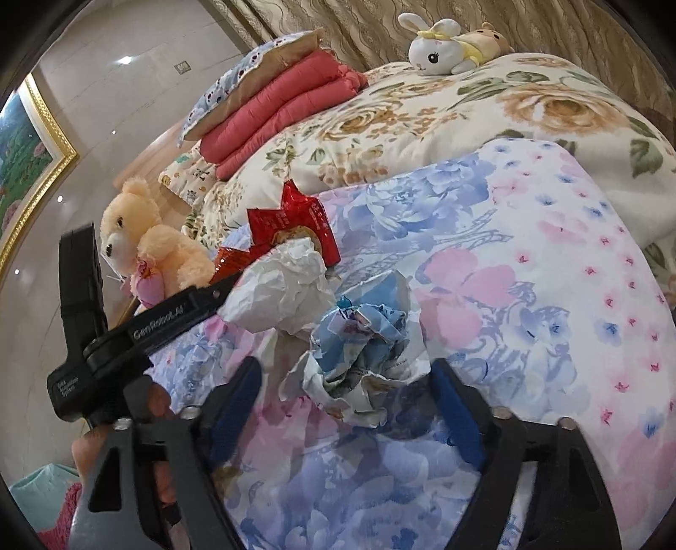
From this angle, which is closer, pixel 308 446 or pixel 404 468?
pixel 404 468

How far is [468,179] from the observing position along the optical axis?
0.192m

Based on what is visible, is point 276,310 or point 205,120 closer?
point 276,310

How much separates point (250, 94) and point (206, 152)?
0.846 ft

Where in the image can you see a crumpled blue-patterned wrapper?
(363,347)

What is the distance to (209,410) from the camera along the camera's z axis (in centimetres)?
8.1

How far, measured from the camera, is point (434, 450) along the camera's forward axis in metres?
0.094

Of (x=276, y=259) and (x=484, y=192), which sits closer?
(x=276, y=259)

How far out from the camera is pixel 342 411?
3.75 inches

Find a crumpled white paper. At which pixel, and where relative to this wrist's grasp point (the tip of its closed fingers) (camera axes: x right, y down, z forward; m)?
(287, 288), offset (-0.033, -0.038, 0.018)

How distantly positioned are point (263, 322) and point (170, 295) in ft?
0.860

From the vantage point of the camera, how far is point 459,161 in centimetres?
21.4

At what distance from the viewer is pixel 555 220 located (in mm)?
124

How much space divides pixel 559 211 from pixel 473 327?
109 mm

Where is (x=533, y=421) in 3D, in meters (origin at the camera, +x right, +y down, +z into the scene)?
(0.080, 0.055, 0.077)

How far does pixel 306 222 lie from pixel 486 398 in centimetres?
16.9

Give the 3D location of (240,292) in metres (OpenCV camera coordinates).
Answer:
(-0.058, 0.001, 0.140)

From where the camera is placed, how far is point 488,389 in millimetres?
99

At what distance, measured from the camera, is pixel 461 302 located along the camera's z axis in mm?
134

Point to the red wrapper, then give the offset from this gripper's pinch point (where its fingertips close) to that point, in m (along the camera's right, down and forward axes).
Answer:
(292,220), offset (-0.040, -0.089, 0.061)
